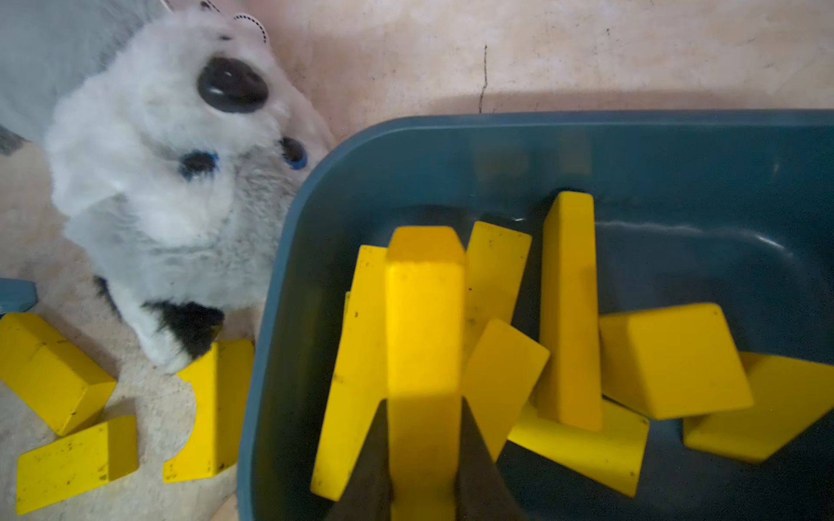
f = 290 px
(1) If a vertical line is drawn on the image halfway between the yellow block at [82, 391] and the yellow brick at [569, 395], is the yellow brick at [569, 395] to its left or right?
Solution: Right
(2) If a tool sweeps the yellow block at [82, 391] leftward in the camera image, does the yellow block at [82, 391] get closer to the yellow brick at [569, 395]?
Solution: No
(3) Suppose the yellow block at [82, 391] were placed in the yellow brick at [569, 395]'s spot. Would it appear smaller in the camera image than it does now?
Solution: No
